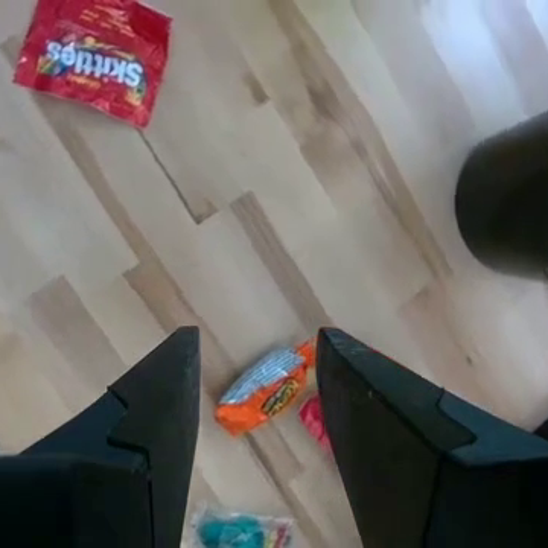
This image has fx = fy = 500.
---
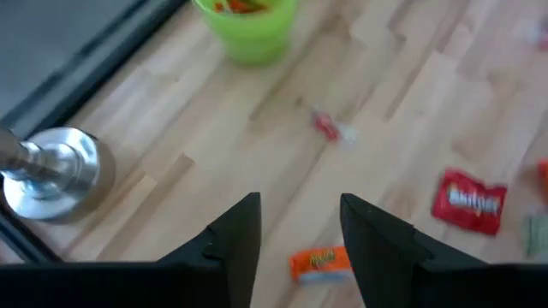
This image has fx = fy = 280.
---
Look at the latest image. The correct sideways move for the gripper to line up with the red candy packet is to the right.
